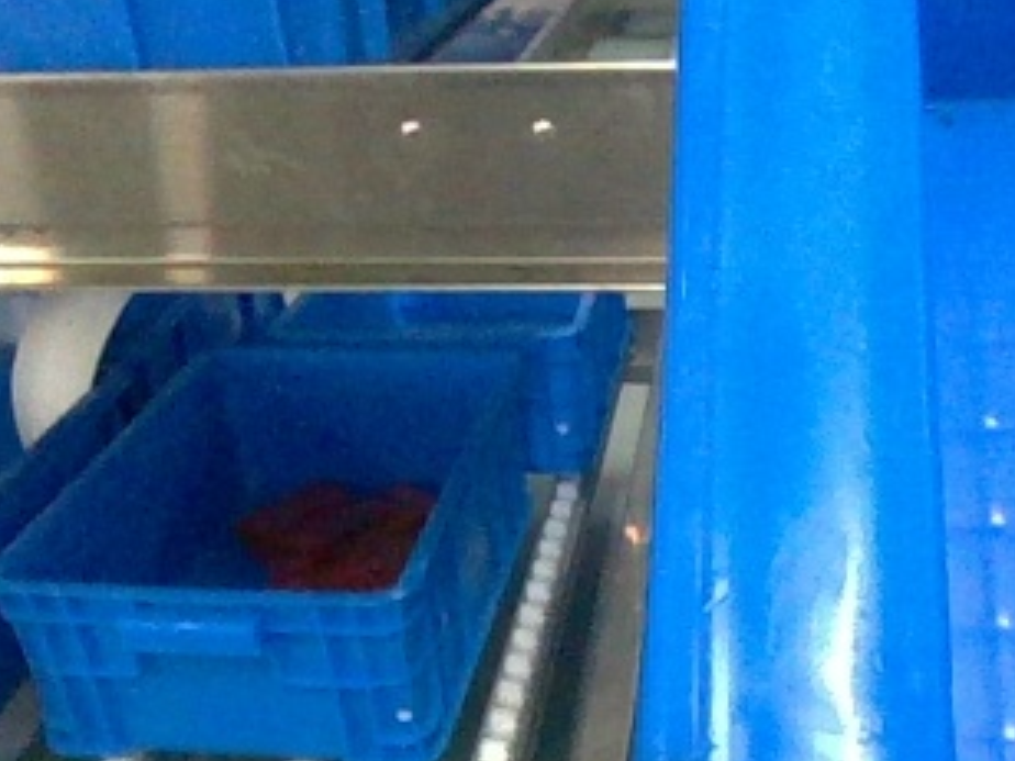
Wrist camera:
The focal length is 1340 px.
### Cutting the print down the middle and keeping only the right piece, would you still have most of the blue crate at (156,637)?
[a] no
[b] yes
[a] no

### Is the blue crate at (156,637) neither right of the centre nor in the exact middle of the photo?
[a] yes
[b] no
[a] yes

